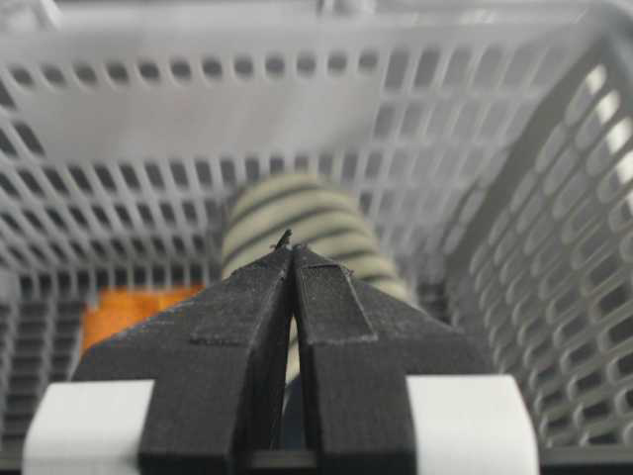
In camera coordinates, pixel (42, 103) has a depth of 0.317 m.
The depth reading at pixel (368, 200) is 0.417 m.
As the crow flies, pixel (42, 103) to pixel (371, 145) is 0.180 m.
